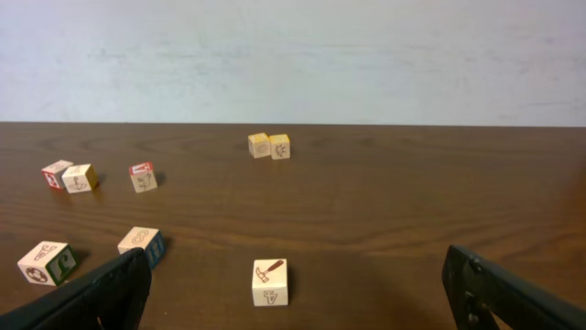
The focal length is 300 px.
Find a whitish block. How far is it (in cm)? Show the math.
Position in the image: (80, 178)
Opposite edges: (77, 165), (81, 191)
Apparent size = √((81 - 77)² + (191 - 165)²) = 26 px
Physical size ≈ 3.8 cm
Distance from the camera = focal length × physical size / apparent size = 300 × 3.8 / 26 = 43.8 cm
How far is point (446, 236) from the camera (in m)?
0.327
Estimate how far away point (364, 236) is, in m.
0.331
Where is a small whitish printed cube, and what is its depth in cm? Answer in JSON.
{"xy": [48, 264], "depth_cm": 27.3}
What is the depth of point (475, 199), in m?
0.381
